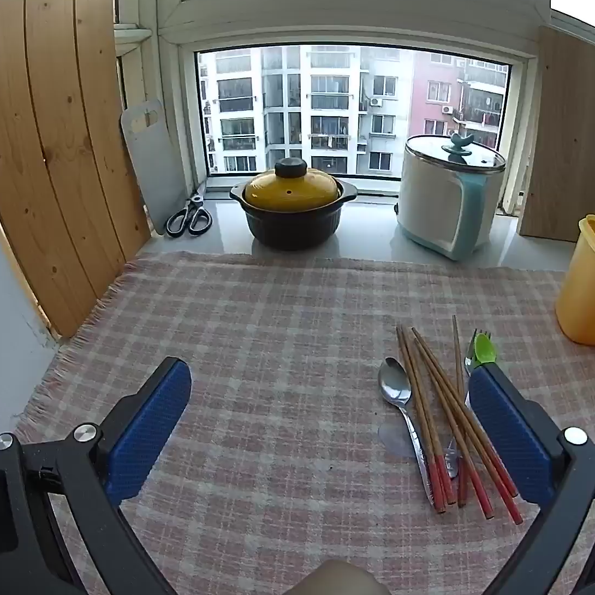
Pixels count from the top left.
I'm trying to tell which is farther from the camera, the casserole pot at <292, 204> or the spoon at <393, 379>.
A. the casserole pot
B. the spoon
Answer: A
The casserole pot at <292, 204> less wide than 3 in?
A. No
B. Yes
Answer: A
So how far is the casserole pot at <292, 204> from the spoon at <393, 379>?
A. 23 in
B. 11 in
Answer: B
